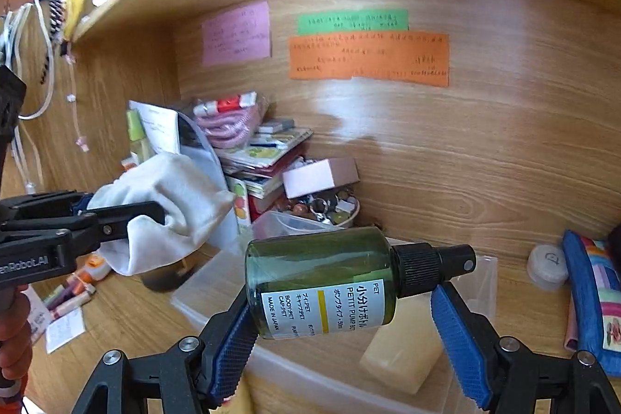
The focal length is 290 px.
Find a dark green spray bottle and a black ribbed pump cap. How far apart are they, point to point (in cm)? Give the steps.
Dark green spray bottle: pixel (342, 280), depth ~ 9.4 cm
Black ribbed pump cap: pixel (424, 266), depth ~ 10.5 cm
Difference in the image plane ~ 3.1 cm
Depth difference = 10.5 - 9.4 = 1.1 cm
Distance = sqrt(difference in the image plane**2 + depth difference**2) = sqrt(3.1**2 + 1.1**2) = 3.3 cm
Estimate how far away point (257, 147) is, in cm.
33.9
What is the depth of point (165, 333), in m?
0.258
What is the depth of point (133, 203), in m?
0.131
